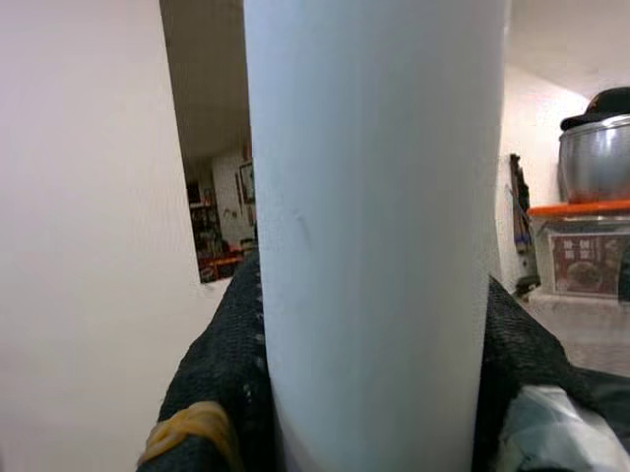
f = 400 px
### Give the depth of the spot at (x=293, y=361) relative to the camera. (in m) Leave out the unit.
0.061

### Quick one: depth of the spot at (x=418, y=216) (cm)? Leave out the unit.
6.1

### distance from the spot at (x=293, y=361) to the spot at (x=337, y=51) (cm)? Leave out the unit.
4.5

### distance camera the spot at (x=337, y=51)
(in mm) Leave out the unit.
55

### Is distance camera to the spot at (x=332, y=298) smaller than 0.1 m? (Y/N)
Y.

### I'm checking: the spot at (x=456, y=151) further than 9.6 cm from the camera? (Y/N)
N.

